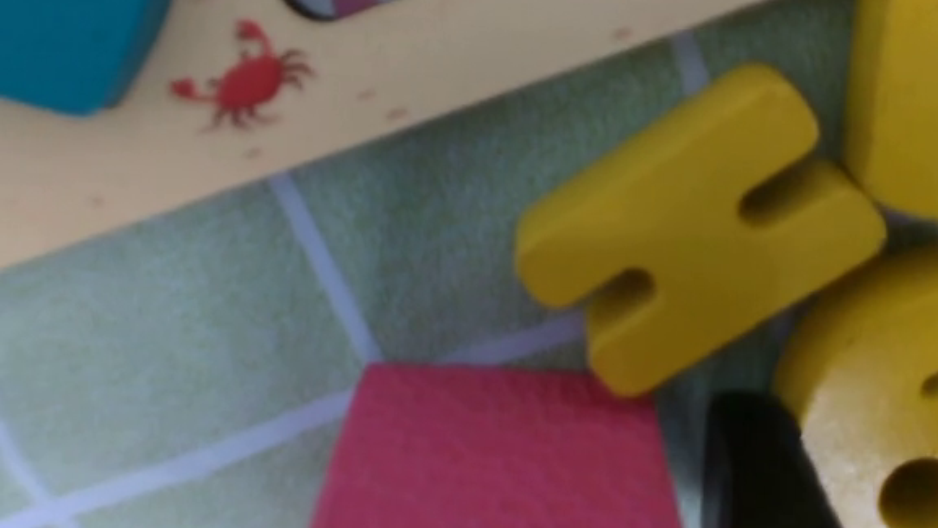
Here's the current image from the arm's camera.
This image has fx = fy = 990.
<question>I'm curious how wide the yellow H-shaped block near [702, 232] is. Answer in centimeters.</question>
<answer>3.0 cm</answer>
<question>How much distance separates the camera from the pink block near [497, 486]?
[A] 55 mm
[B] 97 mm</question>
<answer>[B]</answer>
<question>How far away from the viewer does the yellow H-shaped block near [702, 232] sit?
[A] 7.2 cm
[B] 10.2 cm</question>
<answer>[B]</answer>
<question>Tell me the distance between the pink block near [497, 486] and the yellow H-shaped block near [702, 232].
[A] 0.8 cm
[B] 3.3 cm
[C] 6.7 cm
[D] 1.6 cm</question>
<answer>[B]</answer>
